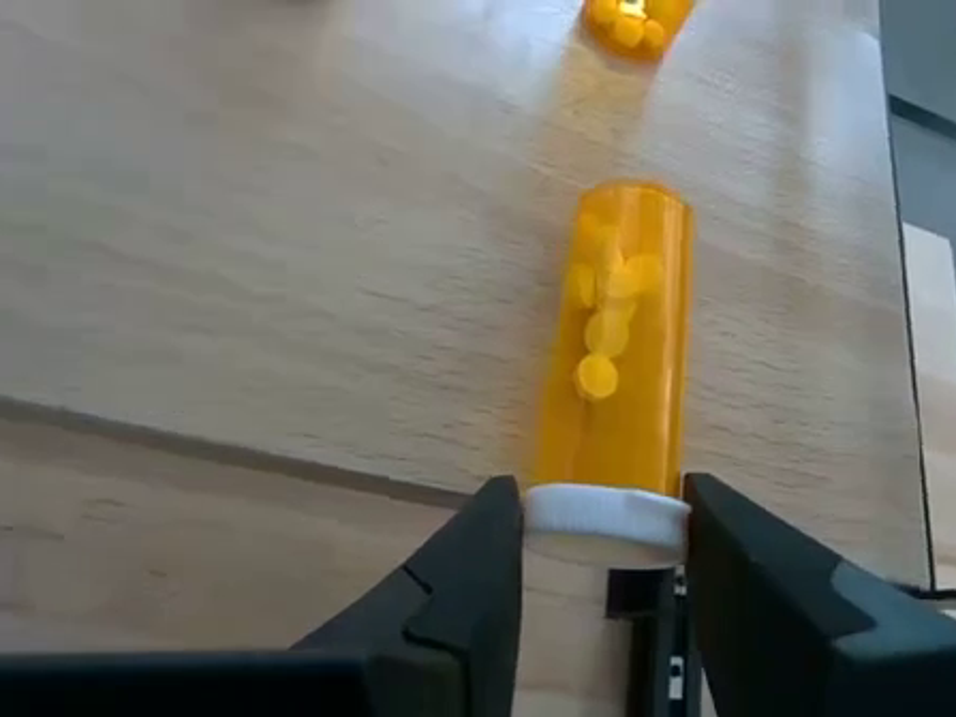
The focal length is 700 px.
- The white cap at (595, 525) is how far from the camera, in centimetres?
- 9.0 centimetres.
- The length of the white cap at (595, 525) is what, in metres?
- 0.022 metres.
